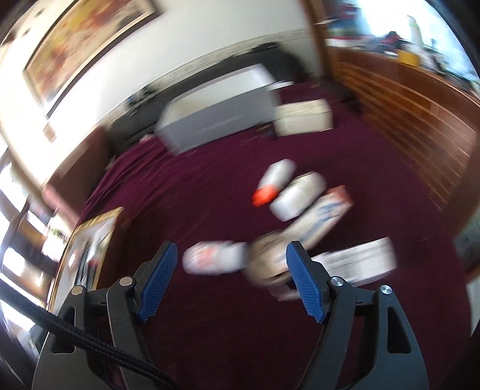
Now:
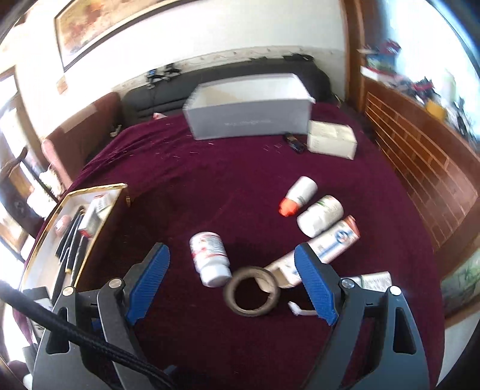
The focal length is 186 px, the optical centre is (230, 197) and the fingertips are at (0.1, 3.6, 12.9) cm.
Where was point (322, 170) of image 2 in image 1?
[299, 149]
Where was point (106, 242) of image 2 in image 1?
[111, 267]
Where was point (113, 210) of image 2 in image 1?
[114, 235]
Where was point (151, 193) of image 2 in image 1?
[144, 213]
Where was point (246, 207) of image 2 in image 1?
[227, 204]
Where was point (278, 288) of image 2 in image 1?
[263, 279]
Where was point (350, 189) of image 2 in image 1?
[331, 160]
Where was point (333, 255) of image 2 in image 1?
[322, 231]
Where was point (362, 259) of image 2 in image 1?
[356, 229]
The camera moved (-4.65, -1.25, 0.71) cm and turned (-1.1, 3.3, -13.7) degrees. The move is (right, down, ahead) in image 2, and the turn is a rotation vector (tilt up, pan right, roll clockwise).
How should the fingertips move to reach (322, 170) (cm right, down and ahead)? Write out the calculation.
Match in image 1: (299, 149)
Lens distortion: too large to triangulate
Depth ≈ 31.1 cm
Right of the camera ≈ 17.1 cm
Down from the camera ≈ -5.0 cm
From the fingertips = (right, down, depth) - fingertips = (17.1, -5.0, 31.1) - (0.1, 3.6, 12.9) = (17.0, -8.6, 18.2) cm
Between the fingers? no
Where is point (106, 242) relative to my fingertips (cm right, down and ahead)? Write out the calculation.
Match in image 1: (111, 267)
Lens distortion: too large to triangulate
Depth ≈ 24.7 cm
Right of the camera ≈ -20.4 cm
Down from the camera ≈ 7.4 cm
From the fingertips = (right, down, depth) - fingertips = (-20.4, 7.4, 24.7) - (0.1, 3.6, 12.9) = (-20.5, 3.8, 11.8) cm
Between the fingers? no
